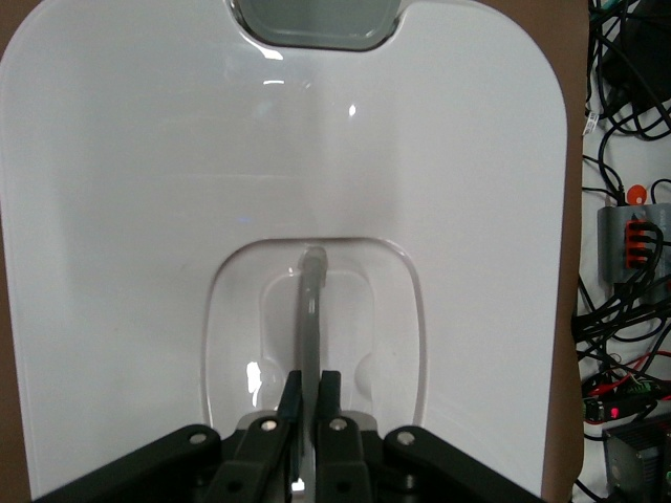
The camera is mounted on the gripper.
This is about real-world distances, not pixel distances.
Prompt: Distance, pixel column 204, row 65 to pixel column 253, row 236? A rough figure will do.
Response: ~3 in.

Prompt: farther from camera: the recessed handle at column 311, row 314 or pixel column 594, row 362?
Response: Pixel column 594, row 362.

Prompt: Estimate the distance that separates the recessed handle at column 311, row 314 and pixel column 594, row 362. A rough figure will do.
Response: ~20 in.

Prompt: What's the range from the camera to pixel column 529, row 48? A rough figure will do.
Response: ~6 in.

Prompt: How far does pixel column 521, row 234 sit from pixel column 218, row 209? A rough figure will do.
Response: ~5 in.

